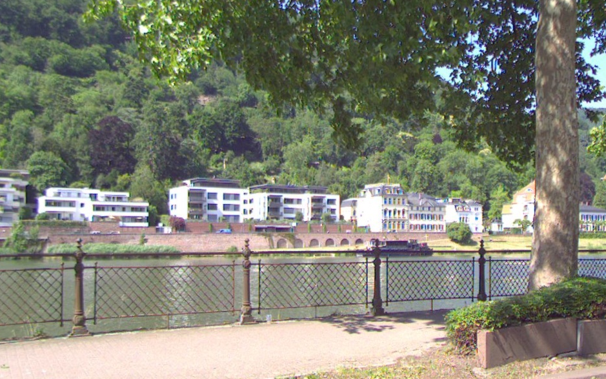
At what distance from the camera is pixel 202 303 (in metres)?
9.94

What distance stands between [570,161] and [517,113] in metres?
6.74

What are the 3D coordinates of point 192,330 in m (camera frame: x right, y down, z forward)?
(-1.55, 1.92, 8.97)

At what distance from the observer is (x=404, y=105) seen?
55.6 ft

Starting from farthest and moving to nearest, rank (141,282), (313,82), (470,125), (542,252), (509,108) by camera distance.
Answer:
(470,125) → (509,108) → (313,82) → (141,282) → (542,252)

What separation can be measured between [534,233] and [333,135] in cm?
373

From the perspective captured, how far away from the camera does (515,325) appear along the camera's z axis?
720 centimetres

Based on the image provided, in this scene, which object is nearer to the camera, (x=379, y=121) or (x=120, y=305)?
(x=120, y=305)

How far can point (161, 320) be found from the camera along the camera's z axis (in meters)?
9.64

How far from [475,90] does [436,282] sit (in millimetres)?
7072

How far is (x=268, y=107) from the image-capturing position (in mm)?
10137

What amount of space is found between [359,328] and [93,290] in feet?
12.4

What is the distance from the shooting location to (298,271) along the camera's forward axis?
10582 mm

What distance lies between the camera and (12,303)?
855cm

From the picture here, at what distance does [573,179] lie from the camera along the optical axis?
886 centimetres

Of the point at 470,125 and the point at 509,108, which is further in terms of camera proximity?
the point at 470,125

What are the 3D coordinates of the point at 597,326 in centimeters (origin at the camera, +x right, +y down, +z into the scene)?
(376, 167, 784)

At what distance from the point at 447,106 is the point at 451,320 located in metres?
11.2

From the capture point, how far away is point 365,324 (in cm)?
956

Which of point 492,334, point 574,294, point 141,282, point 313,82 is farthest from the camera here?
point 313,82

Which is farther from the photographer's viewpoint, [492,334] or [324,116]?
[324,116]

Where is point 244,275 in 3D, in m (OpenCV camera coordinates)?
(-0.92, 1.31, 10.08)

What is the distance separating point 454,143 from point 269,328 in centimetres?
1075
